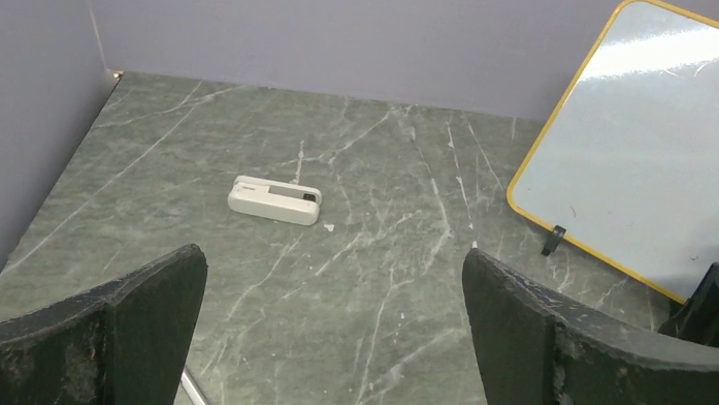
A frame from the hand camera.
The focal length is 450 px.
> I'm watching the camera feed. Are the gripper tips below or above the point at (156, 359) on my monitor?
above
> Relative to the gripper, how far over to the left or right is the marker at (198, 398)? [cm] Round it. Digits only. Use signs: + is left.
12
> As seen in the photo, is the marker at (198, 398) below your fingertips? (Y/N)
Y
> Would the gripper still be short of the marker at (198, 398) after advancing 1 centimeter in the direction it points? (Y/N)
Y
